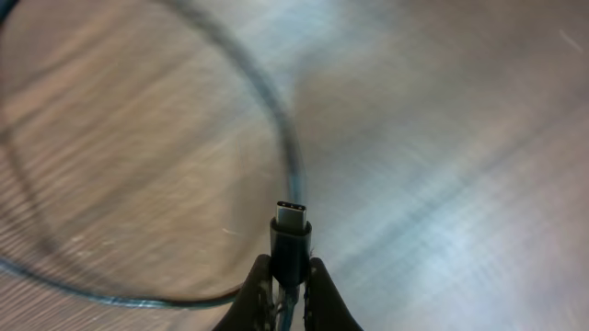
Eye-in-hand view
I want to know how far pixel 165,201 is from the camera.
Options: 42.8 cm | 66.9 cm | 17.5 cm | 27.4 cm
17.5 cm

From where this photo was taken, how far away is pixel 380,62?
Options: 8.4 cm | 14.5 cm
14.5 cm

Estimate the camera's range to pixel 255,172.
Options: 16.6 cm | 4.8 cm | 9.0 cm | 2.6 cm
16.6 cm

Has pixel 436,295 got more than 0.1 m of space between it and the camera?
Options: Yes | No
Yes

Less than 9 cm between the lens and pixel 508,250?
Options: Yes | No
No

